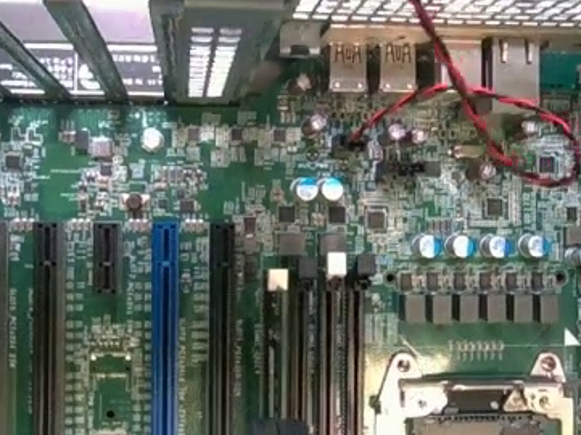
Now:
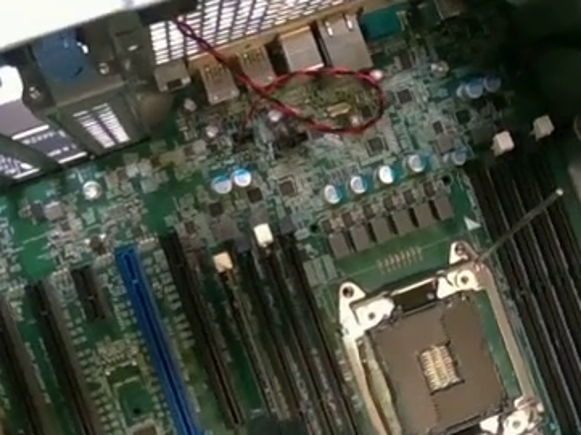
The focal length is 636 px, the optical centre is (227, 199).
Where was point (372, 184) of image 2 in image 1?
[475, 251]
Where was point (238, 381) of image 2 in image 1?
[242, 422]
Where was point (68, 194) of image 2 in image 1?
[123, 134]
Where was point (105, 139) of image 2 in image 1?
[196, 84]
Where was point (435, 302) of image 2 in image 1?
[498, 413]
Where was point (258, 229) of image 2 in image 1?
[332, 256]
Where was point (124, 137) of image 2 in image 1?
[217, 92]
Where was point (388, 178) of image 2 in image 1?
[499, 251]
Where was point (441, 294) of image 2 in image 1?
[509, 407]
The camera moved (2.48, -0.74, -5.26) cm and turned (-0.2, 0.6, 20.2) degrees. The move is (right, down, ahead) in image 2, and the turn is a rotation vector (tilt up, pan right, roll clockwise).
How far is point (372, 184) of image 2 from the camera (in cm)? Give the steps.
Match in image 1: (475, 251)
Lens distortion: small
Corrected for the turn = (475, 251) rotated by (0.2, -0.6, -20.2) degrees = (470, 161)
Shift in x = 470 - 372 = 98 px
Pixels from centre = 470 - 227 = 243 px
Depth = (focal length * move right - pixels from centre * move ahead) / shift = (636 * 2.48 - 243 * (-5.26)) / 98 = (1577.28 - (-1278.18)) / 98 = 2855.46 / 98 = 29.1 cm
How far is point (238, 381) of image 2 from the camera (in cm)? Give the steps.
Match in image 1: (242, 422)
Lens distortion: small
Corrected for the turn = (242, 422) rotated by (0.2, -0.6, -20.2) degrees = (311, 402)
Shift in x = 311 - 238 = 73 px
Pixels from centre = 311 - 227 = 84 px
Depth = (focal length * move right - pixels from centre * move ahead) / shift = (636 * 2.48 - 84 * (-5.26)) / 73 = (1577.28 - (-441.84)) / 73 = 2019.12 / 73 = 27.7 cm
